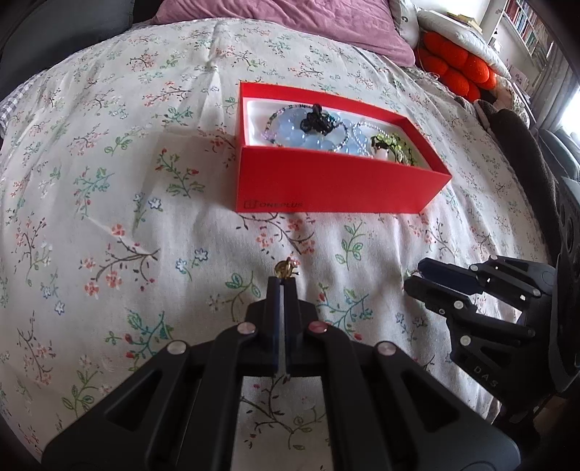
Estimate depth: the floral bedspread at x=108, y=181.
(1) 2.8 inches
(2) 1.5 inches
(3) 9.8 inches
(4) 5.3 inches
4
Does the open red box at x=341, y=188 lie farther from the camera than the spot at pixel x=170, y=255?
(1) Yes
(2) No
1
quick q: the small gold earring at x=287, y=269 under 3 inches from the cam?
(1) No
(2) Yes
1
